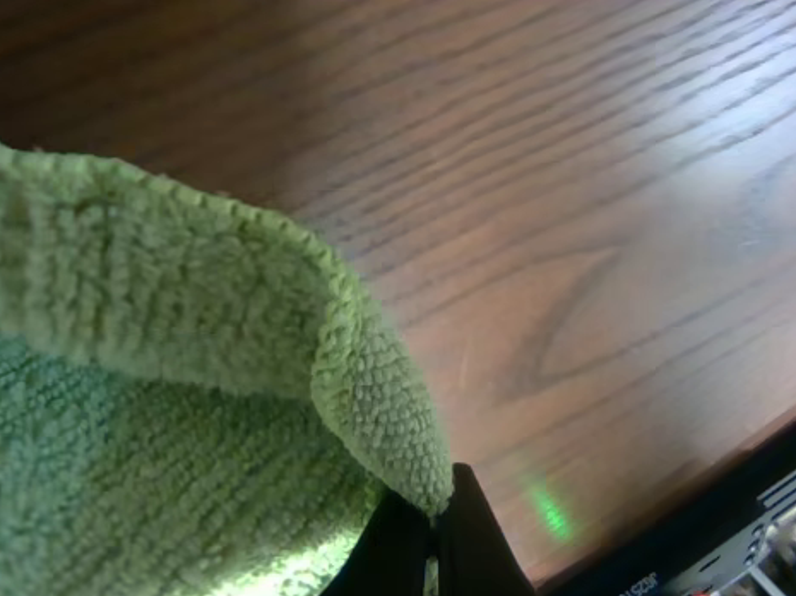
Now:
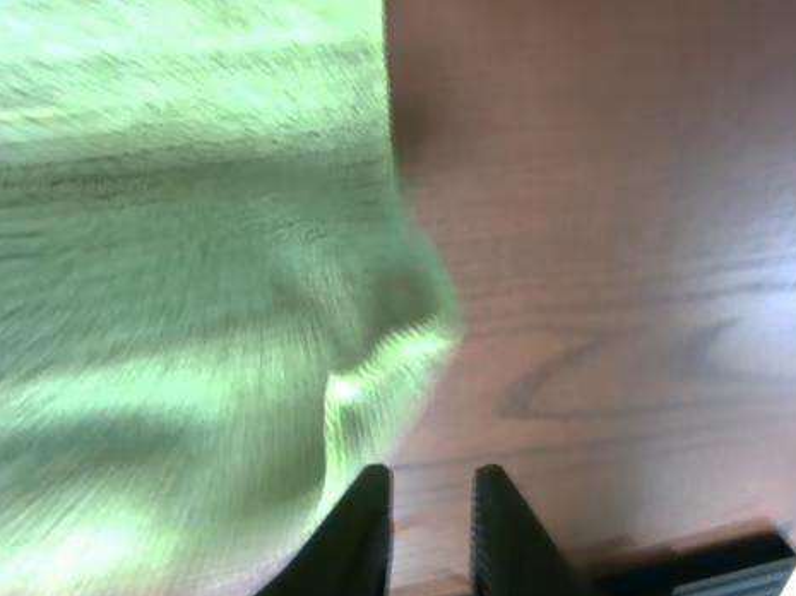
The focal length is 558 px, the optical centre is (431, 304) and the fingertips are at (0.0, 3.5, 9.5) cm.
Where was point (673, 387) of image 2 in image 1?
[726, 274]
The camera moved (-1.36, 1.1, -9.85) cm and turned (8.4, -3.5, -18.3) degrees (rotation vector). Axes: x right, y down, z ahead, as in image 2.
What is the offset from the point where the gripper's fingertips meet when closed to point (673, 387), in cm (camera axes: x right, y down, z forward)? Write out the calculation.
Same point in image 1: (726, 274)
Lens distortion: small
Corrected for the turn = (726, 274) rotated by (-8.4, 3.5, 18.3) degrees = (757, 460)
Shift in x = 757 - 673 = 84 px
Pixels from centre = 757 - 431 = 326 px
Depth = (focal length * move right - pixels from centre * move ahead) / shift = (558 * (-1.36) - 326 * (-9.85)) / 84 = (-758.88 - (-3211.1)) / 84 = 2452.22 / 84 = 29.2 cm
Right of the camera = (x - centre x) * depth / focal length = (673 - 431) * 29.2 / 558 = 12.7 cm
Down from the camera = (y - centre y) * depth / focal length = (387 - 304) * 29.2 / 558 = 4.3 cm
Offset = (right, down, depth) - fingertips = (12.7, 4.3, 29.2) - (0.0, 3.5, 9.5) = (12.7, 0.8, 19.7) cm
Between the fingers? no
